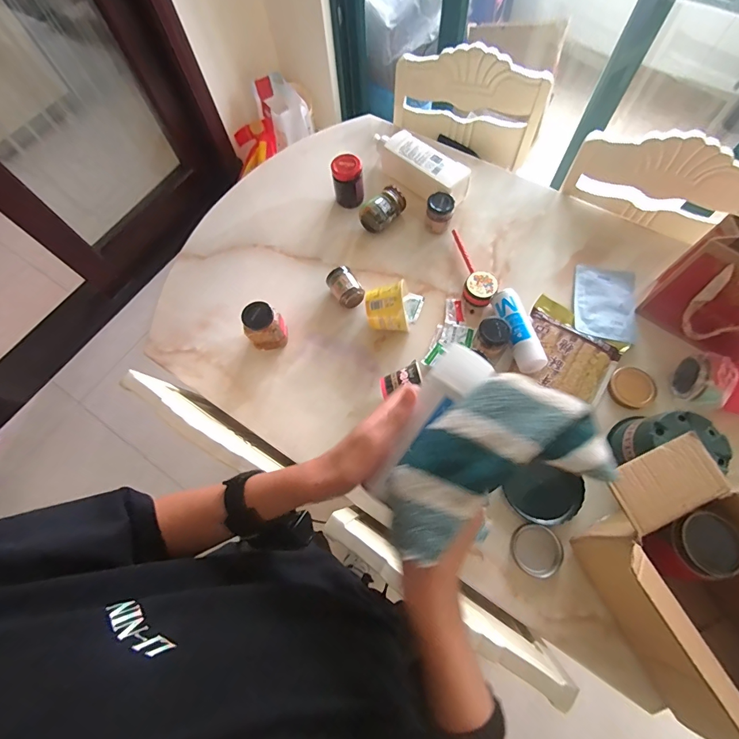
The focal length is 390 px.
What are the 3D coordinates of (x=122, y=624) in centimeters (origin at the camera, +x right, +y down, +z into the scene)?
(-15.1, 15.6, 23.7)

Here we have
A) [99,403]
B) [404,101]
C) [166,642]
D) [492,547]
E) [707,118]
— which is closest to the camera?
[166,642]

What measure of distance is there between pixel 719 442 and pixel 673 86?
7.077ft

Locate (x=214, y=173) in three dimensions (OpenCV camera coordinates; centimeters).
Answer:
(-70.7, -89.7, 177.1)

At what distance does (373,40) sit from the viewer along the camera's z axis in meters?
1.645

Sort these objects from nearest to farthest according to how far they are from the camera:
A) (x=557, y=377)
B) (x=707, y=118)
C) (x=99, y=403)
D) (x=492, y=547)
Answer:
(x=492, y=547) < (x=557, y=377) < (x=99, y=403) < (x=707, y=118)

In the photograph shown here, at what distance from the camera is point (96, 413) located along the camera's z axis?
1.570m

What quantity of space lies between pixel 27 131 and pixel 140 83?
76.5 cm

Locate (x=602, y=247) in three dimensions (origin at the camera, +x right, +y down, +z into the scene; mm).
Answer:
(503, -264, 834)

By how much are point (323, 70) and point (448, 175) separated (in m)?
1.284

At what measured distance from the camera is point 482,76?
90.8cm

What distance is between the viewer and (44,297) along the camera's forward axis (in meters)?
1.645

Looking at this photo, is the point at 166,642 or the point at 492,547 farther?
the point at 492,547

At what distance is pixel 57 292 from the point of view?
166.5 cm

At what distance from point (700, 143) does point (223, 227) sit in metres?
0.984

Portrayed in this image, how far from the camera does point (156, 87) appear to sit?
1.595m

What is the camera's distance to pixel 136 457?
1.618 meters

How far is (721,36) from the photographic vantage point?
4.808 feet

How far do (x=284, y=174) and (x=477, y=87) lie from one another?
0.509 meters

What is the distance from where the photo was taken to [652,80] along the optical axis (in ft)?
6.210

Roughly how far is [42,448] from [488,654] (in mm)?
1747

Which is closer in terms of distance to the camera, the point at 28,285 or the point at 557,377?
the point at 557,377
